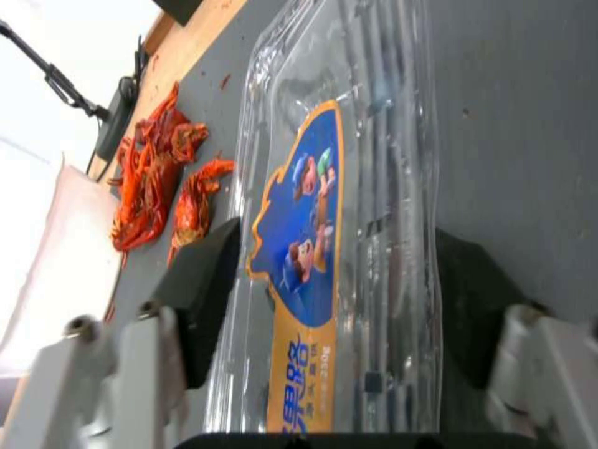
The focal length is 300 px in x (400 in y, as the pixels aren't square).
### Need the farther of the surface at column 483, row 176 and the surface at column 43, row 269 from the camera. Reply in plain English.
The surface at column 43, row 269 sits farther back.

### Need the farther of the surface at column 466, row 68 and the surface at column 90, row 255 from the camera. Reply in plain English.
The surface at column 90, row 255 sits farther back.

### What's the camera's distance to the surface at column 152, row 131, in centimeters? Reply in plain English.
Roughly 36.2 centimetres from the viewpoint.

